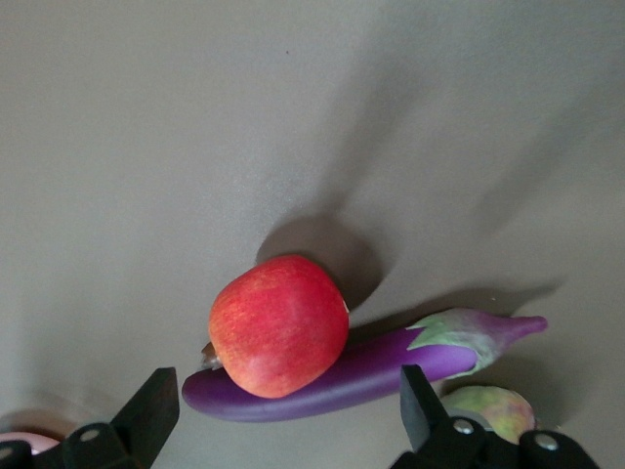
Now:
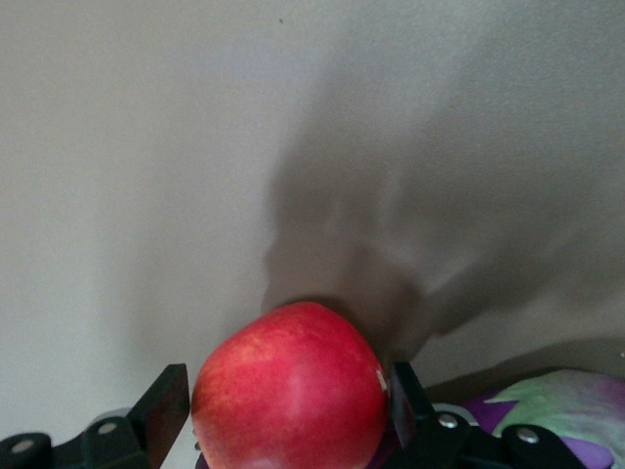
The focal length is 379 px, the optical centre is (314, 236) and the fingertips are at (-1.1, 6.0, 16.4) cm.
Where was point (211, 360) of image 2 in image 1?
[226, 291]
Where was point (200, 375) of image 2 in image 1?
[218, 302]
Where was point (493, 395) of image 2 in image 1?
[412, 323]
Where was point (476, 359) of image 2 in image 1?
[404, 300]
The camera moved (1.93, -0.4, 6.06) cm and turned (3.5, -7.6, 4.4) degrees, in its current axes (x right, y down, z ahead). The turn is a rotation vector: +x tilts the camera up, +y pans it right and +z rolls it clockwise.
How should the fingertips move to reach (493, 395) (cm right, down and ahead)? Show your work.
Match in image 1: (412, 323)
Lens distortion: small
Corrected for the turn = (412, 323) rotated by (-3.5, 7.6, -4.4) degrees = (478, 342)
Shift in y = 342 - 395 = -53 px
Pixels from centre = 342 - 236 = 106 px
Depth = (focal length * move down - pixels from centre * move ahead) / shift = (379 * (-0.4) - 106 * 6.06) / (-53) = (-151.6 - 642.36) / (-53) = -793.96 / (-53) = 15.0 cm
Right of the camera ≈ 7.2 cm
Down from the camera ≈ 6.4 cm
From the fingertips = (right, down, depth) - fingertips = (7.2, 6.4, 15.0) - (-1.1, 6.0, 16.4) = (8.3, 0.4, -1.4) cm
Between the fingers? no
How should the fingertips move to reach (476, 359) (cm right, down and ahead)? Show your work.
Match in image 1: (404, 300)
Lens distortion: small
Corrected for the turn = (404, 300) rotated by (-3.5, 7.6, -4.4) degrees = (467, 318)
Shift in y = 318 - 359 = -41 px
Pixels from centre = 318 - 236 = 82 px
Depth = (focal length * move down - pixels from centre * move ahead) / shift = (379 * (-0.4) - 82 * 6.06) / (-41) = (-151.6 - 496.92) / (-41) = -648.52 / (-41) = 15.8 cm
Right of the camera = (x - centre x) * depth / focal length = (476 - 314) * 15.8 / 379 = 6.8 cm
Down from the camera = (y - centre y) * depth / focal length = (359 - 236) * 15.8 / 379 = 5.1 cm
From the fingertips = (right, down, depth) - fingertips = (6.8, 5.1, 15.8) - (-1.1, 6.0, 16.4) = (7.9, -0.9, -0.6) cm
Between the fingers? no
